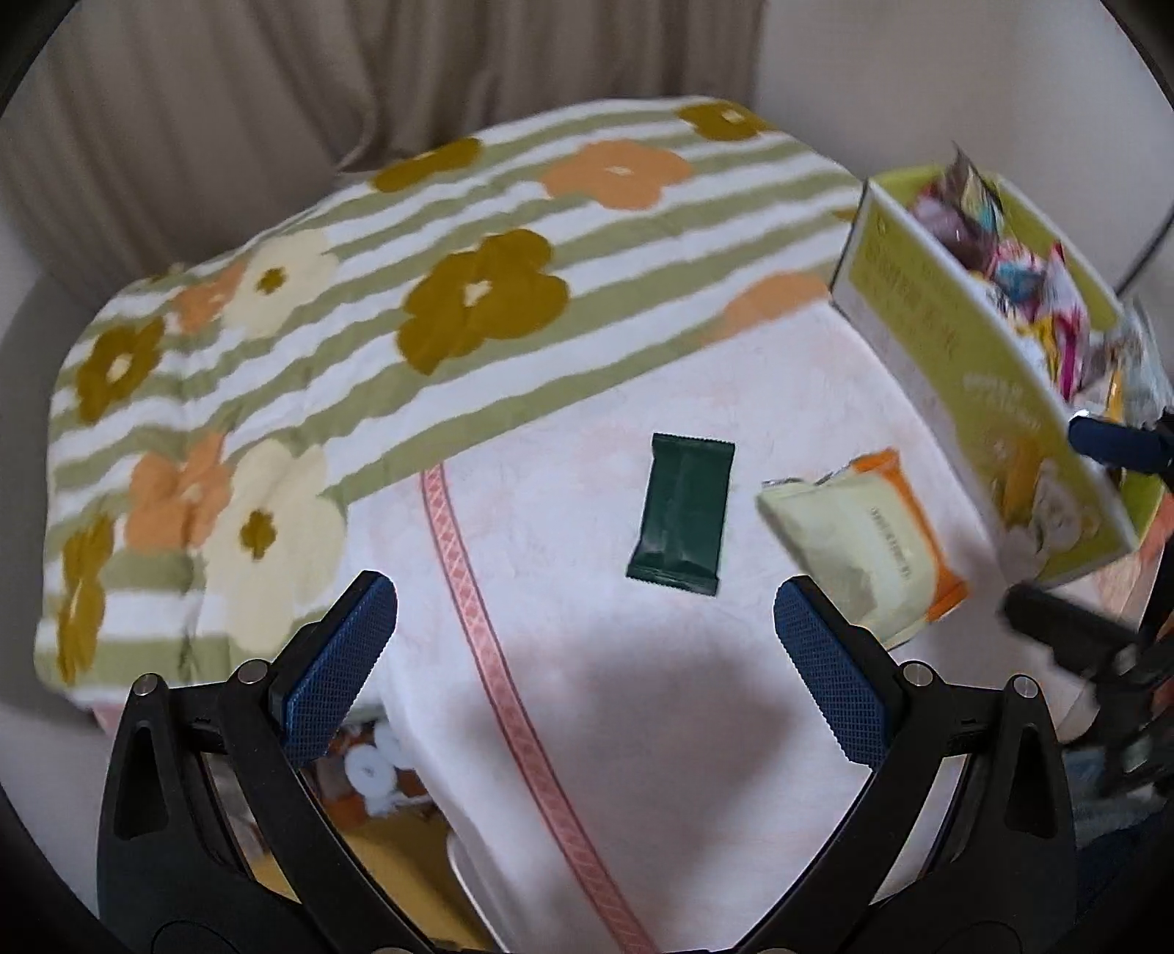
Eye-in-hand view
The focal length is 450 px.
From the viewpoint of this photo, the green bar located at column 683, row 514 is 25.8 centimeters away.
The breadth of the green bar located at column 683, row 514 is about 4.9 centimeters.
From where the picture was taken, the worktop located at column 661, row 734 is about 20.2 centimeters away.
